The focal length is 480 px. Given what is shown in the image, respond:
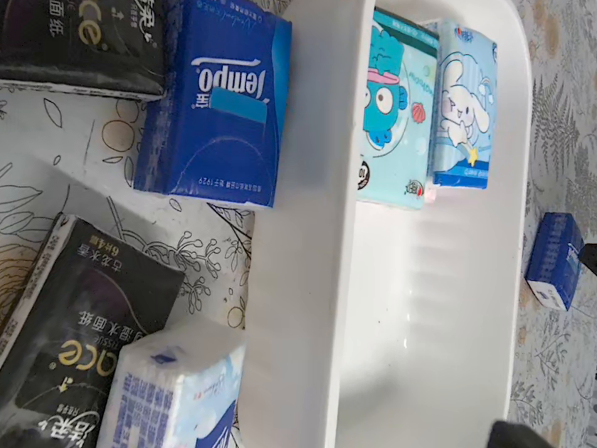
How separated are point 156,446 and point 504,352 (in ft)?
0.708

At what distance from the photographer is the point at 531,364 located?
0.523 meters

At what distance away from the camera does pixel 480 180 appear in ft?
0.830

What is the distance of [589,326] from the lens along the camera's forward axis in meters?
0.685

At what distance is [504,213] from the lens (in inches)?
11.48

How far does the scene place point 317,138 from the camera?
0.185m

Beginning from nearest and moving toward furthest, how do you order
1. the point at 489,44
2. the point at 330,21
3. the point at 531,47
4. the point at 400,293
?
the point at 330,21 < the point at 489,44 < the point at 400,293 < the point at 531,47

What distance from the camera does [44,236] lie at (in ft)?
0.502

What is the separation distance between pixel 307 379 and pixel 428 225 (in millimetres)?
163

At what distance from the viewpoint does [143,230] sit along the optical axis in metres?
0.185

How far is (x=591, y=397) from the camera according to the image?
2.347ft

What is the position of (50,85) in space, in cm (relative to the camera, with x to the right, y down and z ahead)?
(-7.5, -3.9, 13.6)

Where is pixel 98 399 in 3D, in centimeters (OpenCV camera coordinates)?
(-6.5, 5.2, 15.5)

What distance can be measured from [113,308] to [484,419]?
8.90 inches

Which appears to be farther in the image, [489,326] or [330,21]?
[489,326]

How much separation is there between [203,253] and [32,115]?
0.087 meters

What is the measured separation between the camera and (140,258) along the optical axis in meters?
0.162

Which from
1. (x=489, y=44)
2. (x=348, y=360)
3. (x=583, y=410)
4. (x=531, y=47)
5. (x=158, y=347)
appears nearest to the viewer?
(x=158, y=347)

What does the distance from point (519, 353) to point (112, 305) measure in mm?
449

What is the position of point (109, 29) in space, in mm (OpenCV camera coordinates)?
(-59, -57, 141)

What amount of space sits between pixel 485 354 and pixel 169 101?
9.06 inches

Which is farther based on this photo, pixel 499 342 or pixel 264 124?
pixel 499 342
